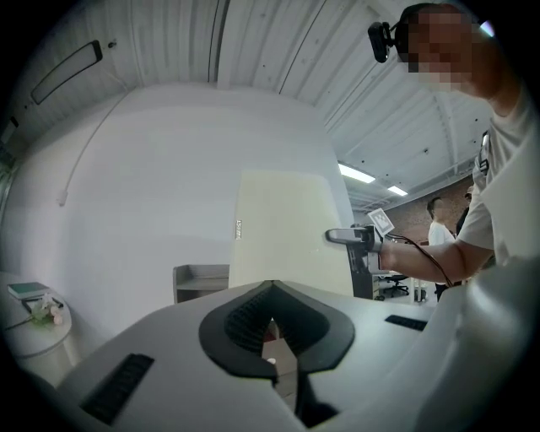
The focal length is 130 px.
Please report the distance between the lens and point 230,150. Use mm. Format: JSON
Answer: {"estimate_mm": 644}
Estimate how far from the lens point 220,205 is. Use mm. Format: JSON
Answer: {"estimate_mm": 544}
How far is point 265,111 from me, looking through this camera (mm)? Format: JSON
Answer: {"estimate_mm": 849}
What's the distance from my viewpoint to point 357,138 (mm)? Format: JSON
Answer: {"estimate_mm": 1585}
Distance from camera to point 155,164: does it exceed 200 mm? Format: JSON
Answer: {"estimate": true}
